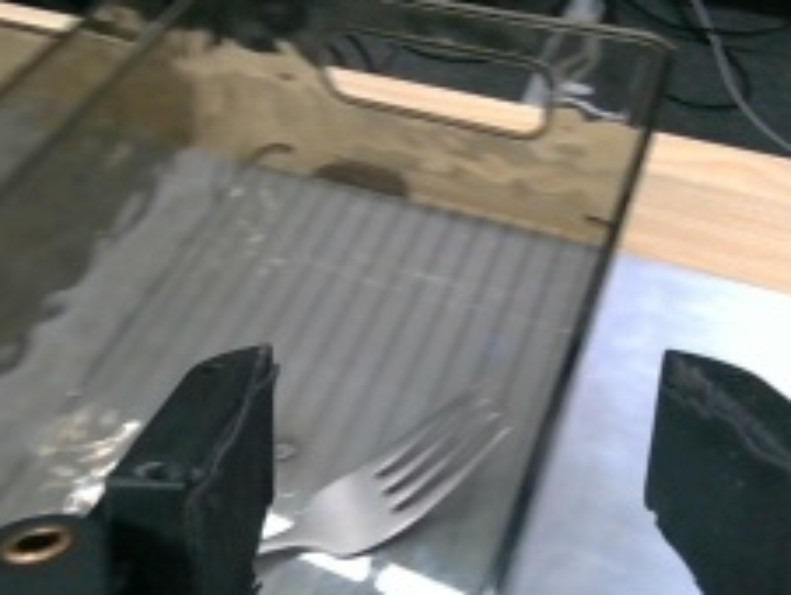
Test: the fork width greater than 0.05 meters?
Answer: no
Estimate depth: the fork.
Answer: approximately 0.216 meters
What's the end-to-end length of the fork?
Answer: approximately 0.068 meters
